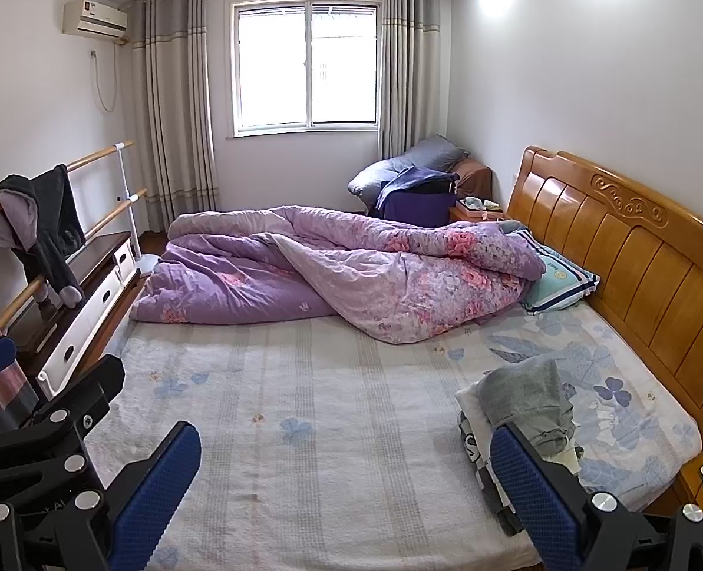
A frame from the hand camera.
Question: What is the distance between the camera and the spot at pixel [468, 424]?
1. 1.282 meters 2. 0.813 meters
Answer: 2

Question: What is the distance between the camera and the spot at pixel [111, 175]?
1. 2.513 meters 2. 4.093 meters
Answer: 1

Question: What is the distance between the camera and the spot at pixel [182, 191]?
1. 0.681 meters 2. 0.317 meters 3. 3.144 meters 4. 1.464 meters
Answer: 3

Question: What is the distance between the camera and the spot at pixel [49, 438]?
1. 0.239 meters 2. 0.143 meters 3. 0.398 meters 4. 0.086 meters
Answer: 4

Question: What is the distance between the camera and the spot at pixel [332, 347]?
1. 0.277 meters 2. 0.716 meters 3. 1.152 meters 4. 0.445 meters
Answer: 3

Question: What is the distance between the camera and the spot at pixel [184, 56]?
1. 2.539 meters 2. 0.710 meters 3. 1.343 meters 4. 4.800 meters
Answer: 1

